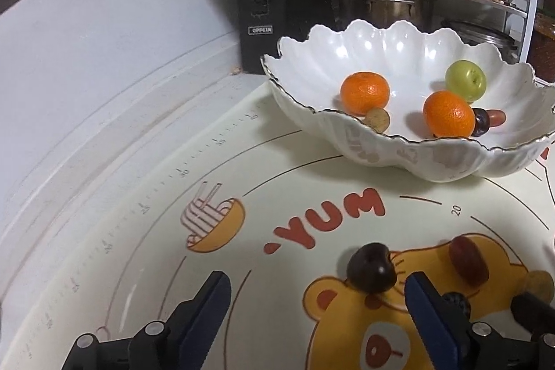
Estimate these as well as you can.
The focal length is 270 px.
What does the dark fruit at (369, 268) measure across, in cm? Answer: 2.5 cm.
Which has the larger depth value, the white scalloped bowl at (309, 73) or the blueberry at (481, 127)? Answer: The white scalloped bowl.
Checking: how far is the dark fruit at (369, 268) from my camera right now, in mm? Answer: 134 mm.
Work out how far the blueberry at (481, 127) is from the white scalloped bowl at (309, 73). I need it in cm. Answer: 18.3 cm.
